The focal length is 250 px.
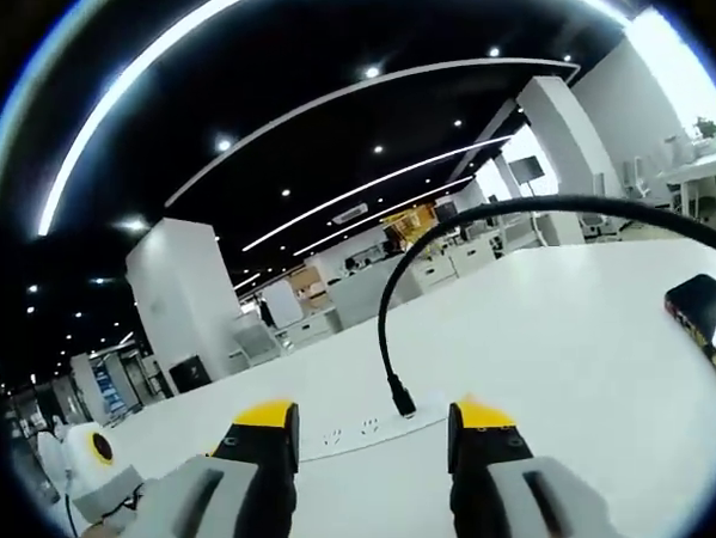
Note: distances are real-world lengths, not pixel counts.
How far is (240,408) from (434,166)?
5.492m

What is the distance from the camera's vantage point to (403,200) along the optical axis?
16.970 ft

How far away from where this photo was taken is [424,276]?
208.1 centimetres

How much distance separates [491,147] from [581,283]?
6.158 m

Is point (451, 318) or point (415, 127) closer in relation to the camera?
point (451, 318)

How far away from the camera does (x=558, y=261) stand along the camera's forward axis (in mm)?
412

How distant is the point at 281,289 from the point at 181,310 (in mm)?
1316

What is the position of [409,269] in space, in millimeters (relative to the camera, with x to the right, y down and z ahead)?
(260, 2, 1265)

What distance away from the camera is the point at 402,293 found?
128.0 centimetres

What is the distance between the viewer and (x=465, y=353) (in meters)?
0.284

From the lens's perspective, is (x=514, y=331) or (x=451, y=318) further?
(x=451, y=318)

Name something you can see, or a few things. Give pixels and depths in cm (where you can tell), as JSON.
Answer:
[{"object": "socket strip", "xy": [350, 439], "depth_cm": 21.0}, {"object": "cable", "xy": [560, 201]}]

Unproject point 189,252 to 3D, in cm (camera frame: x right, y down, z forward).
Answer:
(-212.5, -23.2, 266.7)

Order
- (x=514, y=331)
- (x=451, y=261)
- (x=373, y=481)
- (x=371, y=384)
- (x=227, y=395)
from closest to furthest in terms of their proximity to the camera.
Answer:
(x=373, y=481), (x=514, y=331), (x=371, y=384), (x=227, y=395), (x=451, y=261)

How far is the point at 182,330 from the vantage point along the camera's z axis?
231.0 centimetres

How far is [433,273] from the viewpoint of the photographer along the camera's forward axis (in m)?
2.074

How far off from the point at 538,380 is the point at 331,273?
526.8 centimetres

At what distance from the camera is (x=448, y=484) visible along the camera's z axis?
4.27 inches
